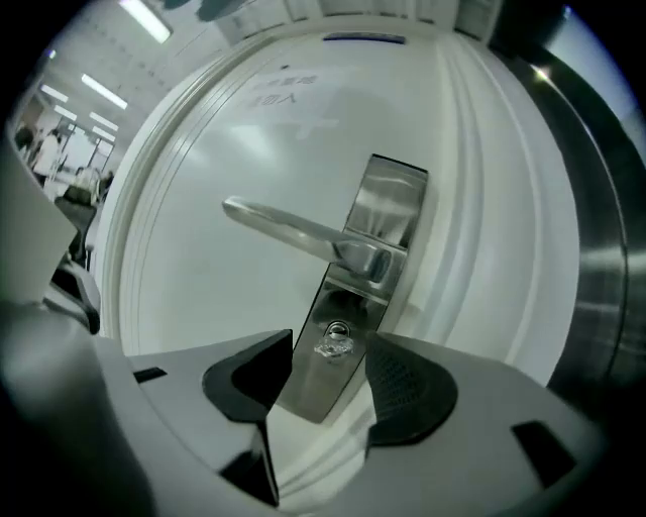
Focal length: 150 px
Q: At which pixel can you see the steel lock plate, and how far away, in meters?
A: (355,294), 0.144 m
Q: Guess how far the lever handle is from the lens. I need it in meters.
A: about 0.095 m
Q: What's the camera's distance to the small silvery key, in meters?
A: about 0.142 m
